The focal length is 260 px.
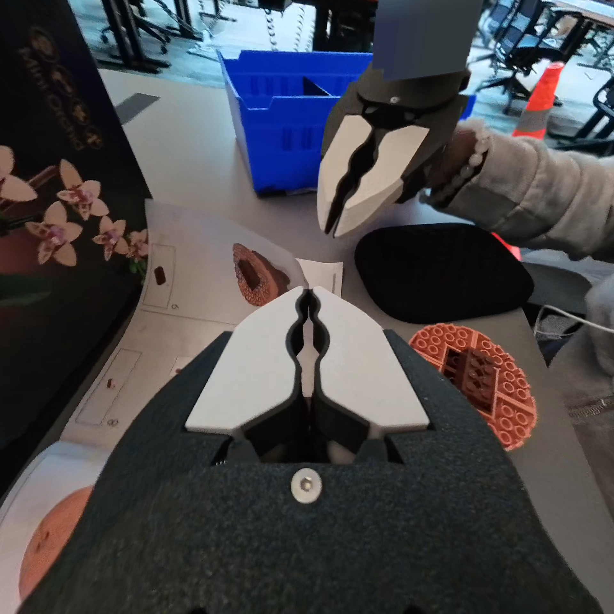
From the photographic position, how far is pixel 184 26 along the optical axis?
2.753m

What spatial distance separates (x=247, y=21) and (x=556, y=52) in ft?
12.090

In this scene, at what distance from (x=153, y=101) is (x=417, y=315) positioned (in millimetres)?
600

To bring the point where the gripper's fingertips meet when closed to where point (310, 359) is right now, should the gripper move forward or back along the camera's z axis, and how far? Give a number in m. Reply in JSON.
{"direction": "forward", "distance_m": 0.071}

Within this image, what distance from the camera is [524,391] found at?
15.9 cm

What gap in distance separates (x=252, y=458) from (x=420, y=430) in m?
0.040

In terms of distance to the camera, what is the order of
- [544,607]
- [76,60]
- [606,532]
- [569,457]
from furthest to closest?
[569,457] → [606,532] → [76,60] → [544,607]

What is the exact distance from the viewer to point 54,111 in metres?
0.134

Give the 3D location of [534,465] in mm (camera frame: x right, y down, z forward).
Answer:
(163, 114, 185)

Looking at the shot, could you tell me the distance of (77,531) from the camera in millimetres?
48

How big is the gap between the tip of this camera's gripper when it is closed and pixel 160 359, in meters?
0.139

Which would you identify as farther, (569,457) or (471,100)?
(471,100)

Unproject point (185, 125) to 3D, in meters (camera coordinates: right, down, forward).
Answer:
(-0.206, -0.308, 0.438)

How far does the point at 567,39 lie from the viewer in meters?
2.538

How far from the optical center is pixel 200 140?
0.415m

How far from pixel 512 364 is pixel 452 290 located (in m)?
0.100

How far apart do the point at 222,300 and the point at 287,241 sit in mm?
106

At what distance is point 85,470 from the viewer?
0.496 ft

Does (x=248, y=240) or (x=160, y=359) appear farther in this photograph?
(x=160, y=359)

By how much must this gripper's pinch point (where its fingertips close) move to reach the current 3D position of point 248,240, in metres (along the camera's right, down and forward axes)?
(-0.036, -0.033, 0.015)

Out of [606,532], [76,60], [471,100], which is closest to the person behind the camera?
[76,60]

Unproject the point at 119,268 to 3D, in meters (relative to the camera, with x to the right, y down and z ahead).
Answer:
(-0.145, -0.030, 0.200)

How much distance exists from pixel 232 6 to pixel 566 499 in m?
5.859

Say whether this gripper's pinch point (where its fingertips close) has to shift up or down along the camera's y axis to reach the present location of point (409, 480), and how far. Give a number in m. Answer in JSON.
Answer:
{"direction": "down", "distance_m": 0.042}

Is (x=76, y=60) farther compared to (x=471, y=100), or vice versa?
(x=471, y=100)

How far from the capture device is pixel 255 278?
17.4cm

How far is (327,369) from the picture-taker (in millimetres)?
79
